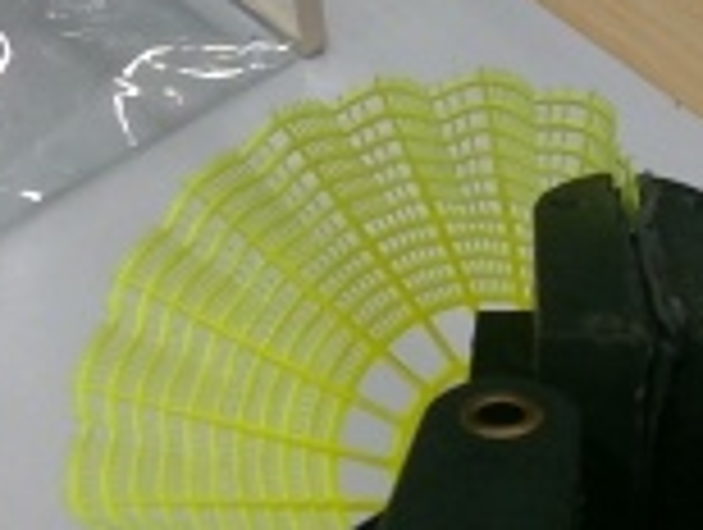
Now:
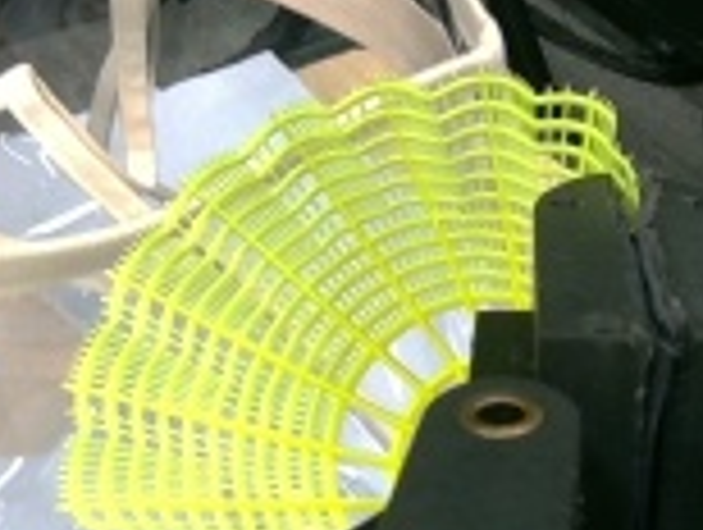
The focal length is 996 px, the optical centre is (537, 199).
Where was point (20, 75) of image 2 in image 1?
out of view
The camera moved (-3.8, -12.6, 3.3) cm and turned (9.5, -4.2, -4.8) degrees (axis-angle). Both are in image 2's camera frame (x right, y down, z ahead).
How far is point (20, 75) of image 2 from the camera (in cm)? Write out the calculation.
Same point in image 1: out of view, so can't triangulate
Depth by eye ≈ 31.9 cm
